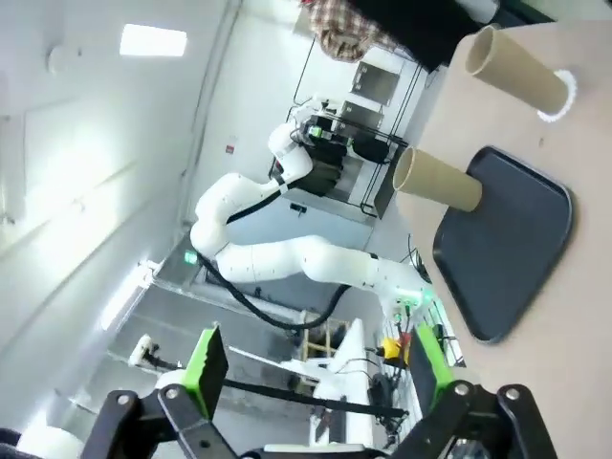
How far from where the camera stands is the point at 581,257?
0.312 metres

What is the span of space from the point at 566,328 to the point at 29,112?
231.5 cm

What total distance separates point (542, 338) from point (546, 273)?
8.4 cm

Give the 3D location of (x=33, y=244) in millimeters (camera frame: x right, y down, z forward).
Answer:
(-1740, 30, 1855)

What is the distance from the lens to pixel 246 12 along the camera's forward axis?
3.390 meters

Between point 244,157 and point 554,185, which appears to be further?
point 244,157

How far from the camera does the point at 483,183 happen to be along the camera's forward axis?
57.4cm

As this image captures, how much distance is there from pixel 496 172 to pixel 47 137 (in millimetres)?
2274

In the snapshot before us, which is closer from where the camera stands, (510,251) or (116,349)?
(510,251)

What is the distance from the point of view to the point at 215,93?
12.656 feet

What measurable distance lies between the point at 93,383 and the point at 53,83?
107.84 inches

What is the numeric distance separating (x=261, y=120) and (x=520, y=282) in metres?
3.847

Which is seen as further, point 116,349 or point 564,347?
point 116,349

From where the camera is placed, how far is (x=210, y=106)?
3941 millimetres

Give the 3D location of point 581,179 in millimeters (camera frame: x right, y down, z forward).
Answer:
(360, -76, 331)

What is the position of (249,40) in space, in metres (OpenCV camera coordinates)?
(-0.544, -2.279, 3.530)

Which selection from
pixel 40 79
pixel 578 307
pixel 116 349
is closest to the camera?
pixel 578 307

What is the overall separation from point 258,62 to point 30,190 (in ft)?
9.358

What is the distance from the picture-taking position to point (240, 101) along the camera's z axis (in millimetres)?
3854

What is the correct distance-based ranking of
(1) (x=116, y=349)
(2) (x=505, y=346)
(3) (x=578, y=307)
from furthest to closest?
1. (1) (x=116, y=349)
2. (2) (x=505, y=346)
3. (3) (x=578, y=307)

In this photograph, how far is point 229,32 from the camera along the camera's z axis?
3.506 metres

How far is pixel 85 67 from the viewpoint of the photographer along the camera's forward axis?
180.6 cm

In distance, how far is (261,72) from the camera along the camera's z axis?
366.3 centimetres
